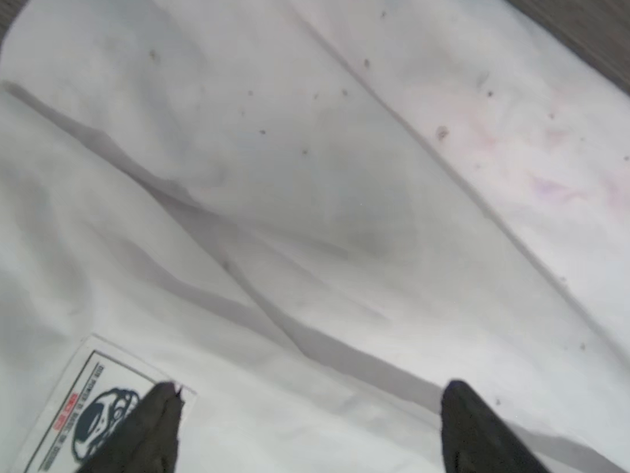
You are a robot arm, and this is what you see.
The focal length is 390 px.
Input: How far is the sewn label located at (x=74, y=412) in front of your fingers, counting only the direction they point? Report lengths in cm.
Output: 2.3 cm
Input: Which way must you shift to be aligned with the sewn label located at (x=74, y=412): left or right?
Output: left
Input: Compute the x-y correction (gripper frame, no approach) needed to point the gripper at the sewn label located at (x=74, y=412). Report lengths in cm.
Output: left by 7.5 cm / down by 3.2 cm
